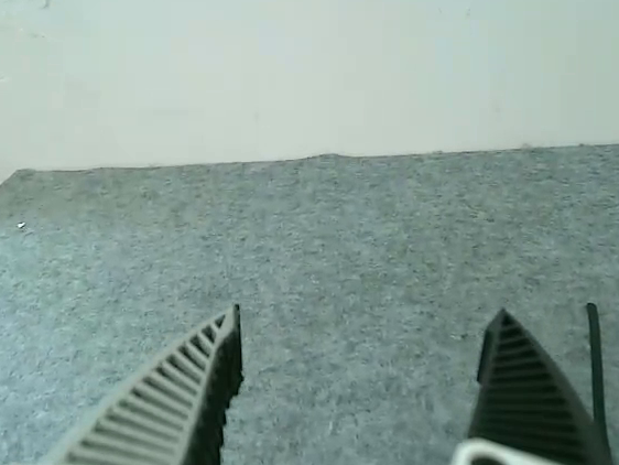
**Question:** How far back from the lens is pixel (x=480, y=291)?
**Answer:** Maybe 13.4 in.

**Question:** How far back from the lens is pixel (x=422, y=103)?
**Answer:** Maybe 17.9 in.

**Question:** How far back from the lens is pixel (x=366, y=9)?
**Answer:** Maybe 16.3 in.

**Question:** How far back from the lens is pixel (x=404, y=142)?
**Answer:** Maybe 18.9 in.

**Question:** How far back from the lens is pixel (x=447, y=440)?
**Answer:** Maybe 10.5 in.

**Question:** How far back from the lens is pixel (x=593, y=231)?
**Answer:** Maybe 14.5 in.

